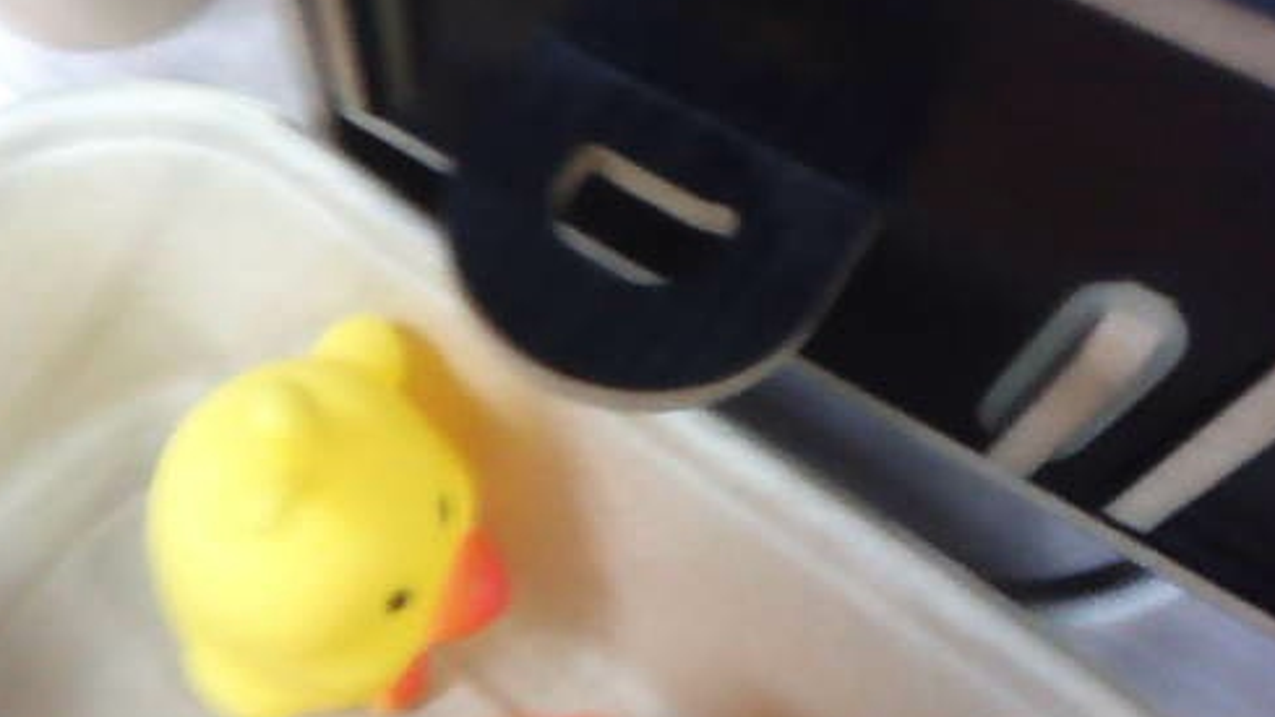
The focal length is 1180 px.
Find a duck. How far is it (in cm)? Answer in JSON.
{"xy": [322, 551], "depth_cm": 12.4}
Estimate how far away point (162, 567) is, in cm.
13.3
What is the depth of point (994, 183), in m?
0.095
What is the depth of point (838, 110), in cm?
9.8
